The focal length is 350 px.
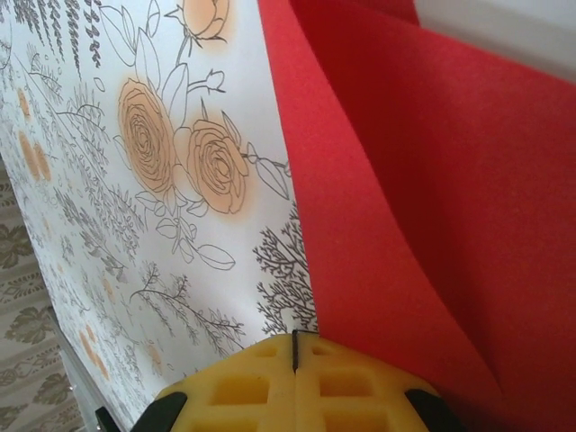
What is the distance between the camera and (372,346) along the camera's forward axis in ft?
0.244

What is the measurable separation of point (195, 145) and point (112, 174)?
0.245 ft

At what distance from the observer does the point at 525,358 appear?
5.4 cm

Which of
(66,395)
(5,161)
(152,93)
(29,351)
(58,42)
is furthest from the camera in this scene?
(66,395)

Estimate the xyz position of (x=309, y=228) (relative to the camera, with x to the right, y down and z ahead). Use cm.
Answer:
(0.4, 0.3, 7.6)

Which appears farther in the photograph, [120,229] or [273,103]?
[120,229]

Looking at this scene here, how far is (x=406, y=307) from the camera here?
0.066 metres

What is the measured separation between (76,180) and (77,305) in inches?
7.03

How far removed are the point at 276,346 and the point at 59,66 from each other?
0.537 feet

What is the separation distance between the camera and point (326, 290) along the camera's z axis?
7.8 centimetres

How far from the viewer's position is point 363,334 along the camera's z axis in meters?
0.075

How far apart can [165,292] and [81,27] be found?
0.109 metres

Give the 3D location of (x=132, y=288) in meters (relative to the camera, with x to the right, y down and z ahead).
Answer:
(-0.084, 0.039, 0.186)

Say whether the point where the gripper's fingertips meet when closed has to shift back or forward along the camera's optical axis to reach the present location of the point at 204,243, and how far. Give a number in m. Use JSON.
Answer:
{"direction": "forward", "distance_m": 0.021}

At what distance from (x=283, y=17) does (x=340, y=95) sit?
19 millimetres

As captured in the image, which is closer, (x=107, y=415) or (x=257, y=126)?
(x=257, y=126)

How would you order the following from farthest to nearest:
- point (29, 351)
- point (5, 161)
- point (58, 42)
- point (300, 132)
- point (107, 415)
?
point (29, 351) > point (107, 415) > point (5, 161) > point (58, 42) > point (300, 132)

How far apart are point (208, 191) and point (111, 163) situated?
0.075m

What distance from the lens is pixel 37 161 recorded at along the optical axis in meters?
0.258

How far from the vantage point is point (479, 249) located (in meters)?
0.053

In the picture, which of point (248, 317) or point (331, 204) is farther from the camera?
point (248, 317)

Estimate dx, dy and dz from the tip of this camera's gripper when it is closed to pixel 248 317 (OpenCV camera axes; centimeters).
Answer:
(-1.4, -0.4, 1.6)

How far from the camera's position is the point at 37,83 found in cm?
19.5

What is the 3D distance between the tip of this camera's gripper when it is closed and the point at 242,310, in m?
0.024

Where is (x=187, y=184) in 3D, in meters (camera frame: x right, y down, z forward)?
(-0.032, -0.010, 0.111)

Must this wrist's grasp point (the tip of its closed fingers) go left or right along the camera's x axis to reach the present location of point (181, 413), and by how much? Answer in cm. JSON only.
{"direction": "left", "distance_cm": 1.9}

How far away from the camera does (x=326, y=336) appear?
84 millimetres
